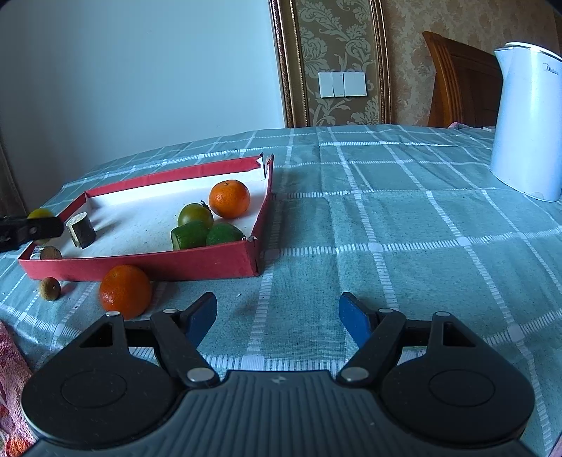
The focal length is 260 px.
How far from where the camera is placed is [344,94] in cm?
79.1

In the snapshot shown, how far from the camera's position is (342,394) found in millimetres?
49

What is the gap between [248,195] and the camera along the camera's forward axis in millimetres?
274

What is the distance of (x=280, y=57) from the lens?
0.69 m

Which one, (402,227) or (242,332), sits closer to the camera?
(242,332)

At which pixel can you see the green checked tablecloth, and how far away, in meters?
[386, 228], 0.235 meters

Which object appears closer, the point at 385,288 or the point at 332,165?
the point at 385,288

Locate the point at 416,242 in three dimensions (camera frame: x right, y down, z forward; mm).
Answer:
(123, 7, 212)

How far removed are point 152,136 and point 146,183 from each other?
60.4 cm

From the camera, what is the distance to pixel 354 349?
14.0 cm

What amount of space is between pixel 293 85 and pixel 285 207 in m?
0.64

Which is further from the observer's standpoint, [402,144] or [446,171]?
[402,144]

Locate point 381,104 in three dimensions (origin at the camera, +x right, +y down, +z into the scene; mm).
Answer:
(380, -477, 830)

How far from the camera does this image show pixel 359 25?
0.66m

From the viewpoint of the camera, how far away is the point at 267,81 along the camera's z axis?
2.630 ft

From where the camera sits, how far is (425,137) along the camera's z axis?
1.616ft

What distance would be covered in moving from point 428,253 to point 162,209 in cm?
31.0

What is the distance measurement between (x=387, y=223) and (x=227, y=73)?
0.80 m
